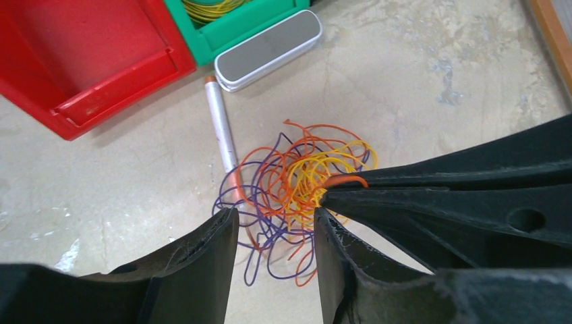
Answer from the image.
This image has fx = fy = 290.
Input: Camera-to-spot at <138, 244> range? Use cm. Digits only.
Output: 26.5
Input: How far back from the lens is the spot at <159, 201>? Use cm. Digits only.
Output: 27.0
Input: How far does the spot at <270, 118> lie from the point of view of this shot? Use cm. Digits only.
Output: 29.4
Input: Do you think the spot at <402, 178> or the spot at <458, 28> is closer to the camera?
Output: spot at <402, 178>
